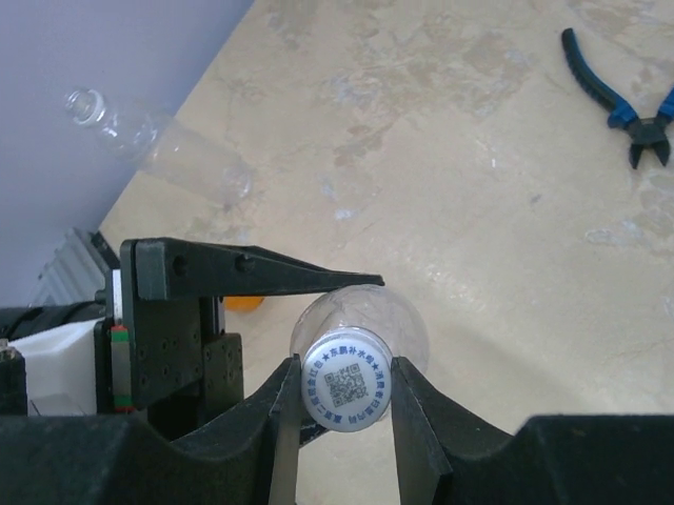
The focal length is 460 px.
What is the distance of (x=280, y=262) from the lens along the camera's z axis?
210mm

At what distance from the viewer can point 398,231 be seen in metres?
0.458

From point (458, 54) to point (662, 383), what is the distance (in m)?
0.354

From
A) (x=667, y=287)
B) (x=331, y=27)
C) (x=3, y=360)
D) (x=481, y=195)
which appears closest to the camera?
(x=3, y=360)

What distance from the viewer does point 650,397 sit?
0.331 metres

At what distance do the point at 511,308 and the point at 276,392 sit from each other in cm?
33.2

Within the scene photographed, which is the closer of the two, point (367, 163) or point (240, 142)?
point (367, 163)

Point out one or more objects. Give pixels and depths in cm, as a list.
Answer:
- white cap (350, 392): 13.4 cm

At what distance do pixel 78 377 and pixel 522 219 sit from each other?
362 millimetres

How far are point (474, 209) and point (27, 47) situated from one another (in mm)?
526

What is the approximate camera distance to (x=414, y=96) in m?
0.482

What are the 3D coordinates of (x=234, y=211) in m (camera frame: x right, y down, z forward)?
(-0.126, -0.050, 0.568)

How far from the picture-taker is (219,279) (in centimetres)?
18.6

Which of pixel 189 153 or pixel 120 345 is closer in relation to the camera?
pixel 120 345

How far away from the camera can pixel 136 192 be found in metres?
0.664

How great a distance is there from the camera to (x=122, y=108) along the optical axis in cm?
42.4

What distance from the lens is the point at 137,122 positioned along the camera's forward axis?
1.410ft

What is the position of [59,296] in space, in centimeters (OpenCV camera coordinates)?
(-41.0, 6.5, 68.5)
